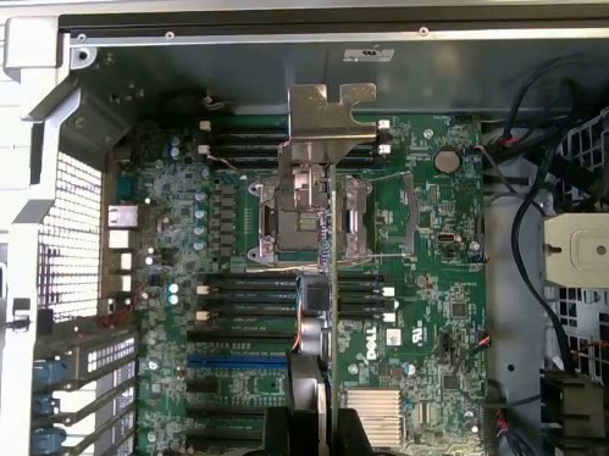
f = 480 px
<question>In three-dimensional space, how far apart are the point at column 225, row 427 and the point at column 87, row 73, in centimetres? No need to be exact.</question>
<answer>28</answer>
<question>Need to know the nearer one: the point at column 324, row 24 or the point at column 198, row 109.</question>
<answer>point at column 324, row 24</answer>
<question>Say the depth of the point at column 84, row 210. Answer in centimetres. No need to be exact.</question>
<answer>34</answer>
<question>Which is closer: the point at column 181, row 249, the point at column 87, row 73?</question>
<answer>point at column 87, row 73</answer>
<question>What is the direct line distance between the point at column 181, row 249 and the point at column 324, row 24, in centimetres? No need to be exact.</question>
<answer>22</answer>
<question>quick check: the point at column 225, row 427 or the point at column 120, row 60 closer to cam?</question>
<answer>point at column 120, row 60</answer>
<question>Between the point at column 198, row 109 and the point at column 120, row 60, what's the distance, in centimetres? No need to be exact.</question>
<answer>11</answer>
